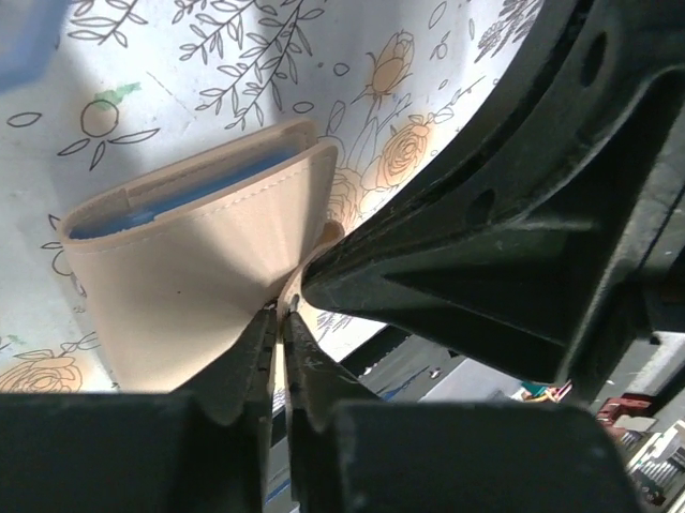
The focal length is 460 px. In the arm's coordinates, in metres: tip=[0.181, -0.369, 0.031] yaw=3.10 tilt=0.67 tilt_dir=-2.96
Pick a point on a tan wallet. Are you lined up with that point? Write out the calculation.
Tan wallet: pixel (189, 243)
Going straight down, the gripper lands at: (243, 285)
Error right in the image ≈ -0.023 m
Error up in the image ≈ 0.039 m
Image right, in the arm's axes = (cos(yaw), sin(yaw)) = (cos(3.10), sin(3.10)) = (-0.999, 0.042)
Image up, in the arm's axes = (-sin(yaw), cos(yaw)) = (-0.042, -0.999)
Move = error right · image right + error up · image up = -0.023 · (-0.999, 0.042) + 0.039 · (-0.042, -0.999) = (0.021, -0.040) m
New position = tip + move = (0.181, -0.369) + (0.021, -0.040) = (0.202, -0.409) m
Distance to move = √(0.021² + (-0.040)²) = 0.045 m
Lined up (within 0.02 m)? 0.045 ≥ 0.02, so no
